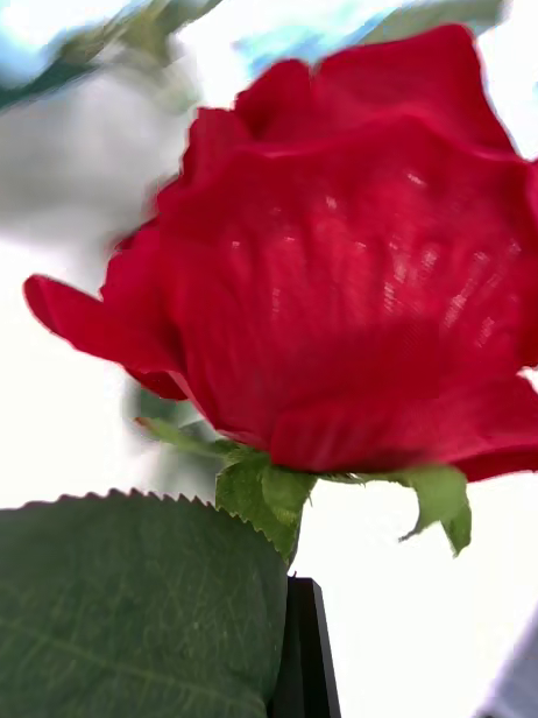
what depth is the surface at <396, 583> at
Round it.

32 cm.

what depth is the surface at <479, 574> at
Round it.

37 cm.

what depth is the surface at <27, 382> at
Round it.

20 cm.

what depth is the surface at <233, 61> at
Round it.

29 cm.

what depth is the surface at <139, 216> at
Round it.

24 cm.

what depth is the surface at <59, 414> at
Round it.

21 cm.

